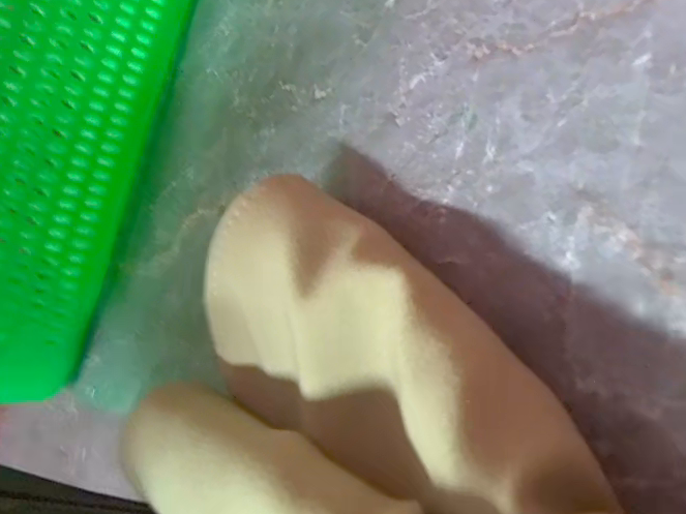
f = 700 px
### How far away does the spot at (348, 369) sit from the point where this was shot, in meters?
It's about 0.155 m away.

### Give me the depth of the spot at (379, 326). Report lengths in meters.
It's about 0.146 m away.

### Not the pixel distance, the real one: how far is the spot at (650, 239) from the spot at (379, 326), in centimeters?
Approximately 5.8 cm.

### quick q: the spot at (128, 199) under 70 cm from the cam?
Yep

